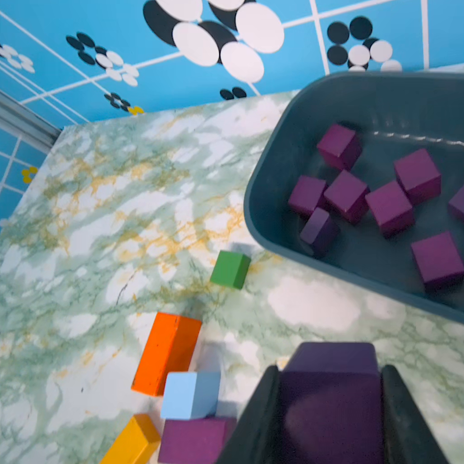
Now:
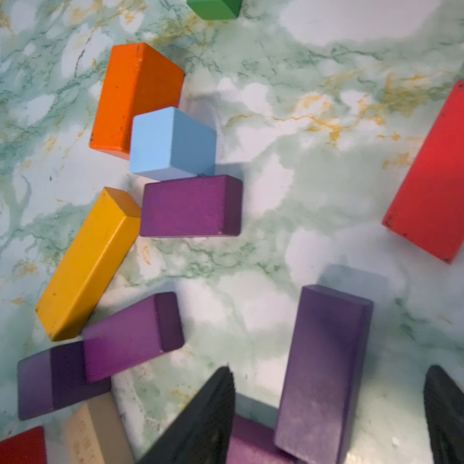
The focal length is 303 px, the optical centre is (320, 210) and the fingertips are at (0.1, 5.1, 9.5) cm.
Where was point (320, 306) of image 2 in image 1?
out of view
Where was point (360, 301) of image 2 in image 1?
out of view
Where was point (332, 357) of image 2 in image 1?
out of view
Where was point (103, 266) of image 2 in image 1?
out of view
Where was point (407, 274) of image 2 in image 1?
out of view
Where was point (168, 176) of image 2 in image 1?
[186, 419]
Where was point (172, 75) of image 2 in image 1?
[193, 328]
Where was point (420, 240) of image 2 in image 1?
out of view
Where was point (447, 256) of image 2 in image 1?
out of view
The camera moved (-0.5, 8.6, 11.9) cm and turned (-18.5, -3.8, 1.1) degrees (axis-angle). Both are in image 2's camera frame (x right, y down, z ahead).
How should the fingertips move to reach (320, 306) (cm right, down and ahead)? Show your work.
Match in image 1: out of view, so can't triangulate
Depth ≈ 12.4 cm
Right of the camera ≈ 0.0 cm
Down from the camera ≈ 3.7 cm
Offset = (right, down, depth) − fingertips = (0.0, 3.7, 12.4) − (0.1, 5.1, 9.5) = (-0.1, -1.4, 2.9) cm
Between the fingers? no
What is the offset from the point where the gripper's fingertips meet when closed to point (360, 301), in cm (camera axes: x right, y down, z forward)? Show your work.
Match in image 1: out of view, so can't triangulate
Depth ≈ 12.2 cm
Right of the camera ≈ 1.6 cm
Down from the camera ≈ 3.4 cm
Offset = (right, down, depth) − fingertips = (1.6, 3.4, 12.2) − (0.1, 5.1, 9.5) = (1.5, -1.7, 2.7) cm
Between the fingers? no
